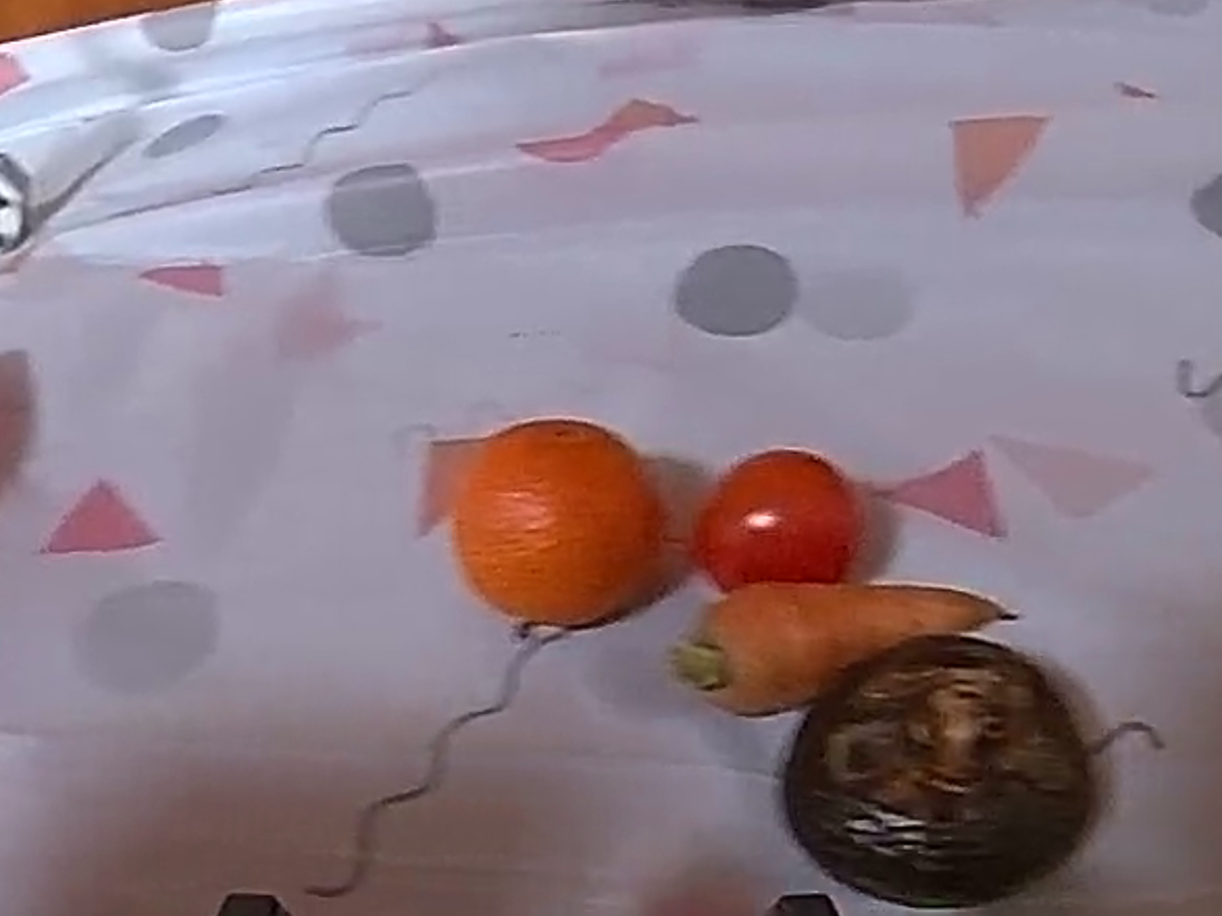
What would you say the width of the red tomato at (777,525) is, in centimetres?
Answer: 2.9
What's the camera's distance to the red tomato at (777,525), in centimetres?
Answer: 21.8
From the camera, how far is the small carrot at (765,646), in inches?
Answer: 8.1
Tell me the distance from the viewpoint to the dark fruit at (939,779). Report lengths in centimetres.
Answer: 17.4
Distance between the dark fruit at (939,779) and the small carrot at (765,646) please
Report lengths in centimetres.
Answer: 4.1
